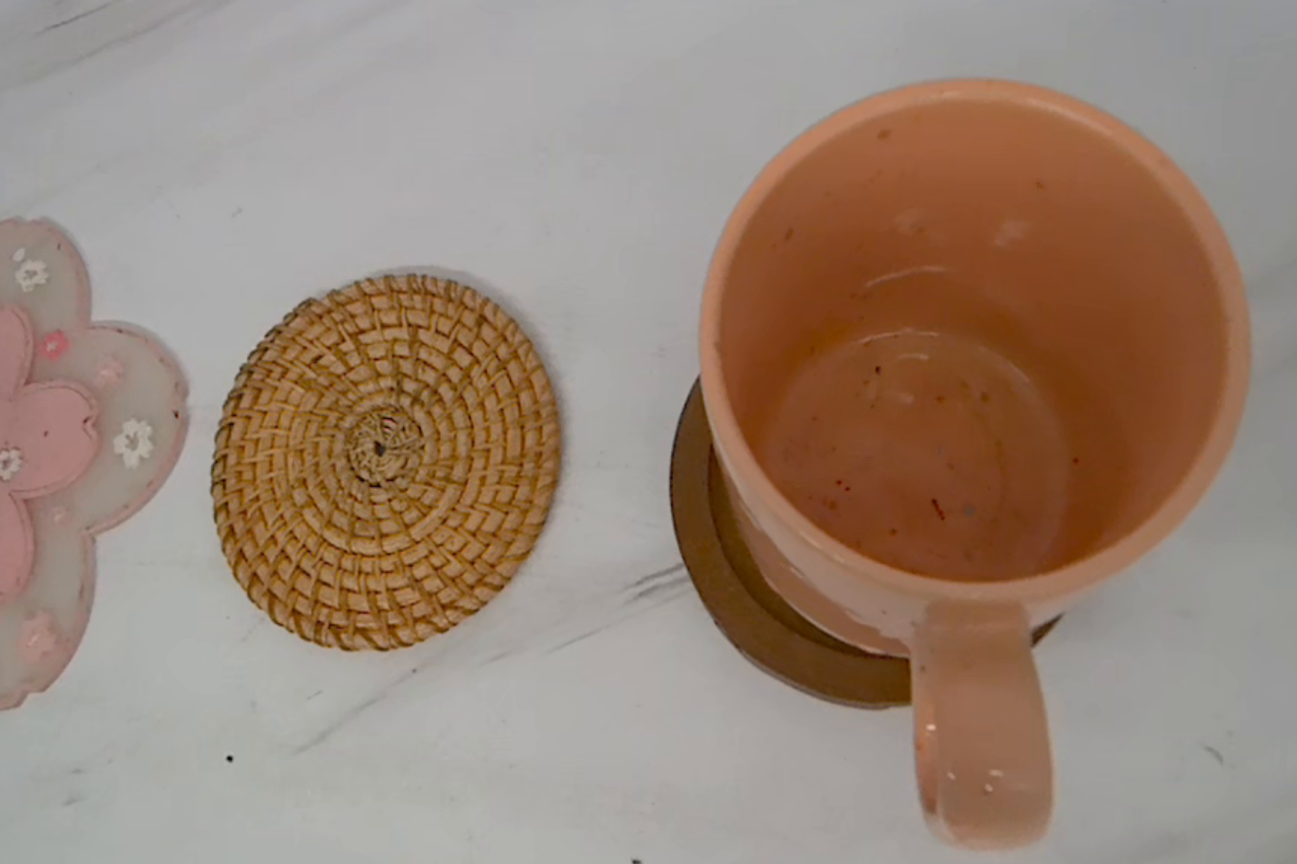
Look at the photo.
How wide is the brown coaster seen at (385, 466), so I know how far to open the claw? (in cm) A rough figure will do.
11 centimetres
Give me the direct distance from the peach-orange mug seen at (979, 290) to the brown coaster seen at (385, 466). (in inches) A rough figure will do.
7 inches
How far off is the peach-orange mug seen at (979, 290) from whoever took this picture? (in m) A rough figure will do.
0.23 metres
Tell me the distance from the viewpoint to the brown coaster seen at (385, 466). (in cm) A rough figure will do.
29 centimetres
